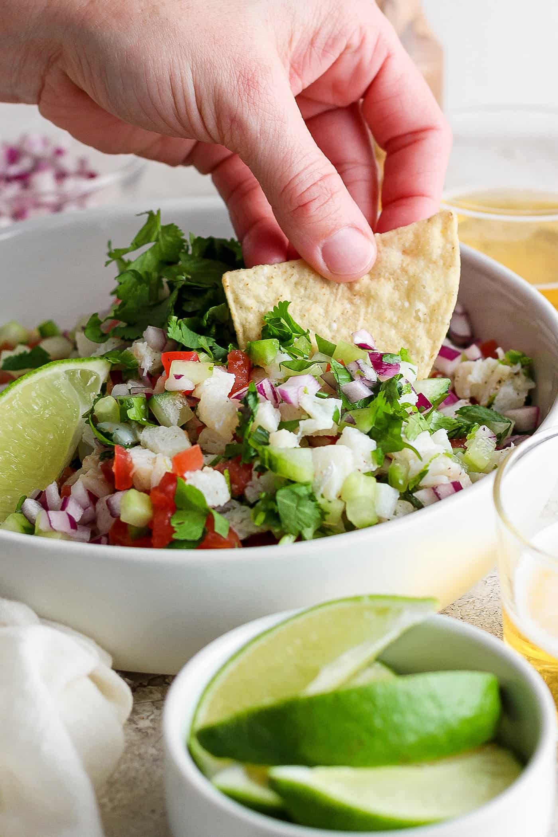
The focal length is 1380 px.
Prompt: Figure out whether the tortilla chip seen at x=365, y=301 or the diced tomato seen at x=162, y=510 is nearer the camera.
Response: the diced tomato

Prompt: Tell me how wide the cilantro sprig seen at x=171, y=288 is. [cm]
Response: 5.5 cm

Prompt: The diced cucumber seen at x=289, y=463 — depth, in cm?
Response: 36.5 cm

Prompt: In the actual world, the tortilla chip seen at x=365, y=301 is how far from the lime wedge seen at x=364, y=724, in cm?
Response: 17.9 cm

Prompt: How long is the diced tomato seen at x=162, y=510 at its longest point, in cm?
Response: 2.0 cm

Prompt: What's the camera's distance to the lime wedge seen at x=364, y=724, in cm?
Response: 29.8 cm

